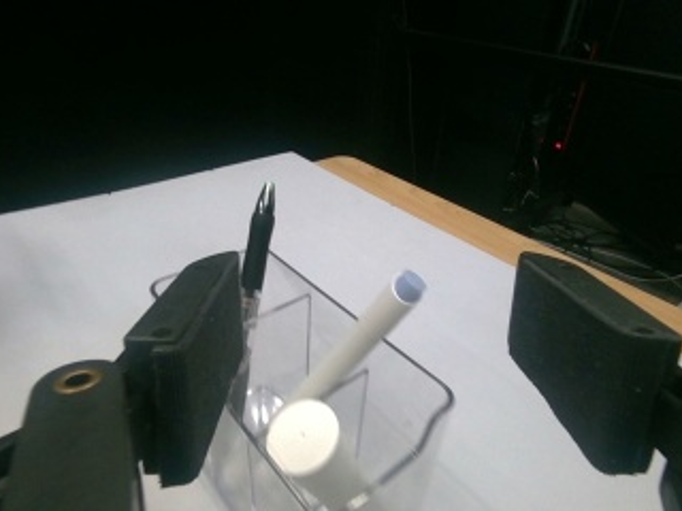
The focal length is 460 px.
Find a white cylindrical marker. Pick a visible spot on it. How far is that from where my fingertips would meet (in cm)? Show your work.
Where the fingertips would meet: at (364, 290), depth ≈ 11.2 cm
White cylindrical marker: at (310, 454), depth ≈ 15.4 cm
Ahead = object depth - fingertip depth = 15.4 - 11.2 = 4.2 cm
Right of the fingertips ≈ -1.5 cm
Down from the fingertips ≈ 5.8 cm
Total distance = √(ahead² + right² + down²) = √(4.2² + (-1.5)² + 5.8²) = 7.3 cm
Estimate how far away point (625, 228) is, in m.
1.643
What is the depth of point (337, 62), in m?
1.232
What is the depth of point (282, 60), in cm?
111.9
